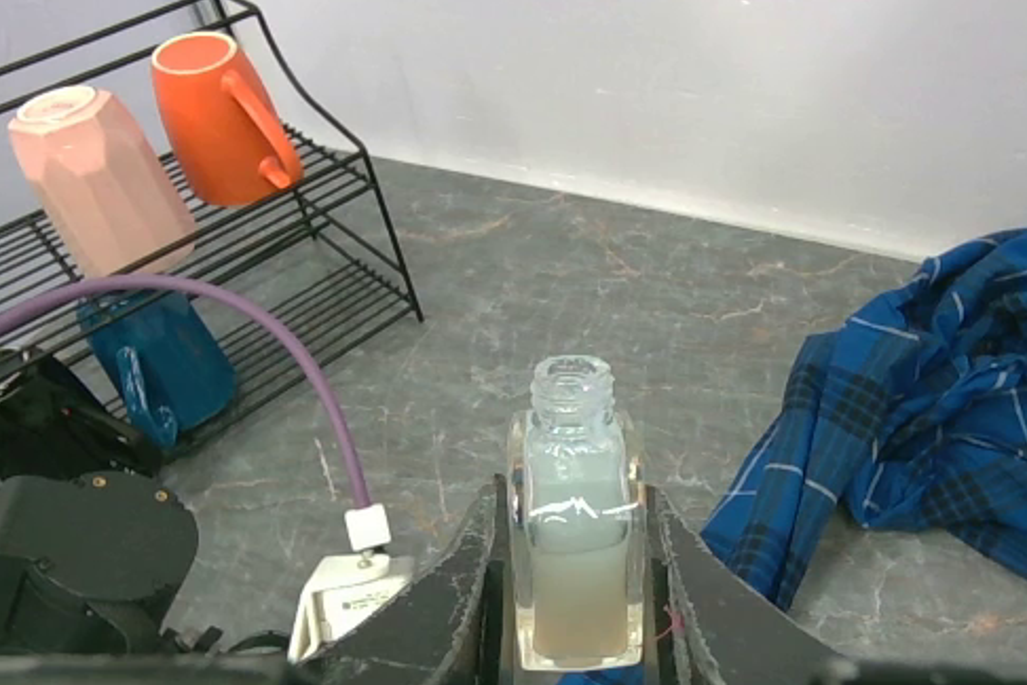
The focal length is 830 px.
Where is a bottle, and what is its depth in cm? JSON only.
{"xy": [573, 459], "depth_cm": 12.7}
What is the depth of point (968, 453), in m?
0.52
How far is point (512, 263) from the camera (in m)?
0.78
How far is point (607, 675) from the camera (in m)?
0.43
